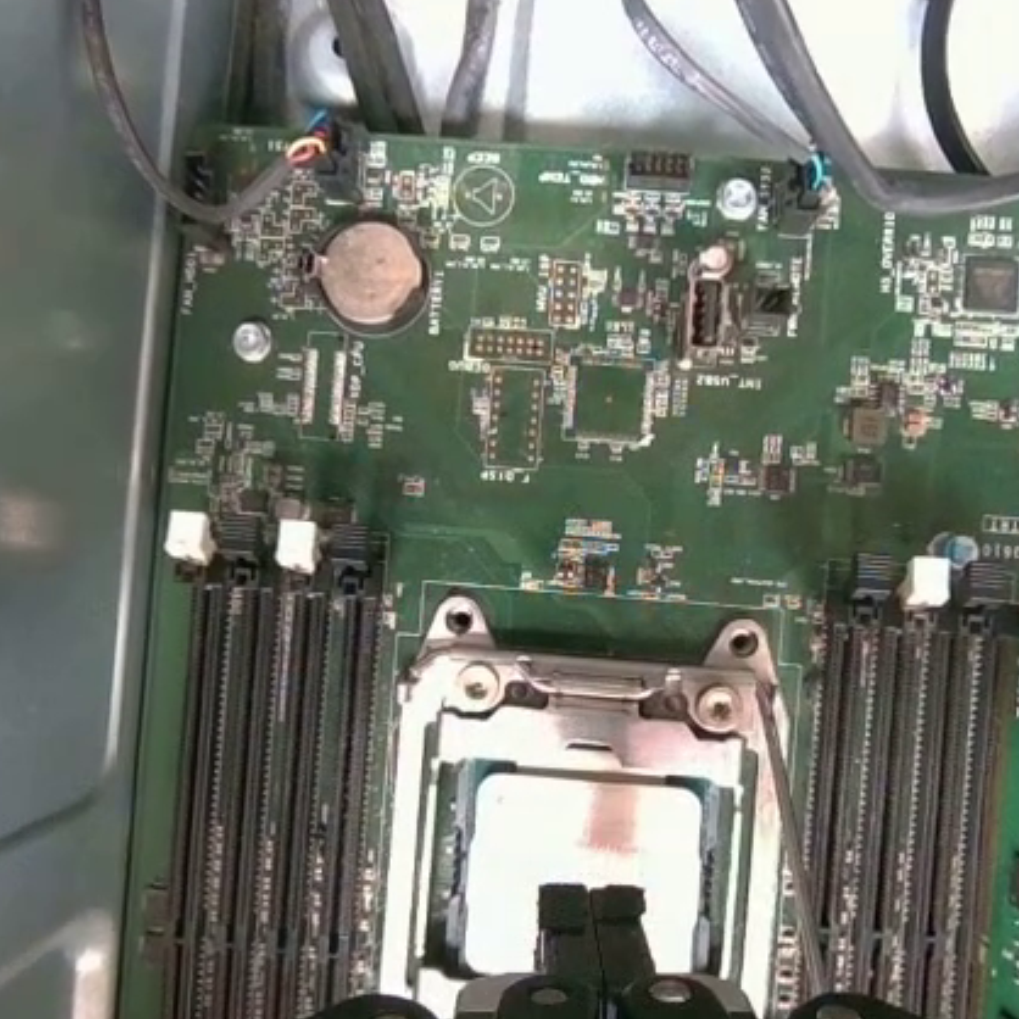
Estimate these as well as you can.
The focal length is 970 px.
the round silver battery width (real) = 0.8 in.
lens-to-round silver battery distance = 7.4 in.
